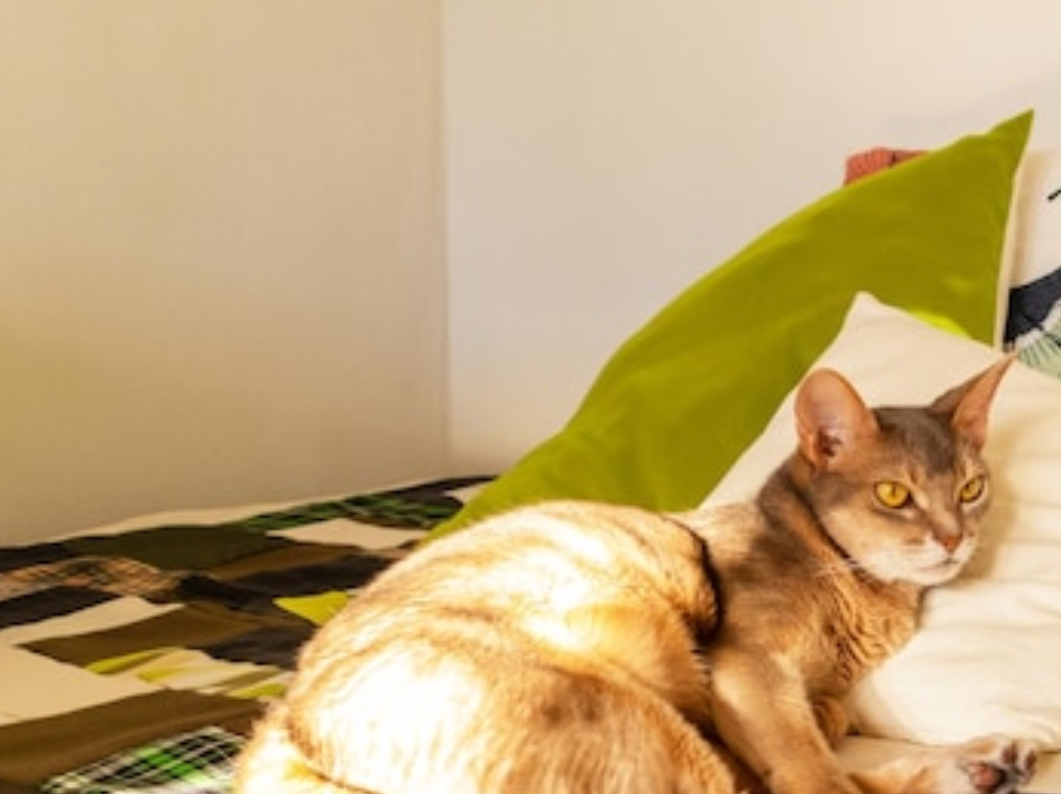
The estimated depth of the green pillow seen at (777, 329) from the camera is 1.27 m.
